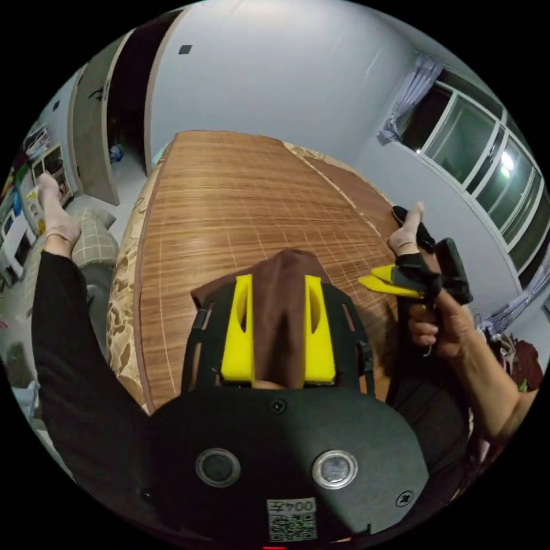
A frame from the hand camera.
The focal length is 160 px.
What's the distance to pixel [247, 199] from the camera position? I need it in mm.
471 millimeters
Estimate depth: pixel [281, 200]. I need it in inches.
21 inches
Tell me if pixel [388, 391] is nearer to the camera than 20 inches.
yes
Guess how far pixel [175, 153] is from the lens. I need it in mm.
547 millimeters
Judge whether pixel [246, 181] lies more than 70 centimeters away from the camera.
no
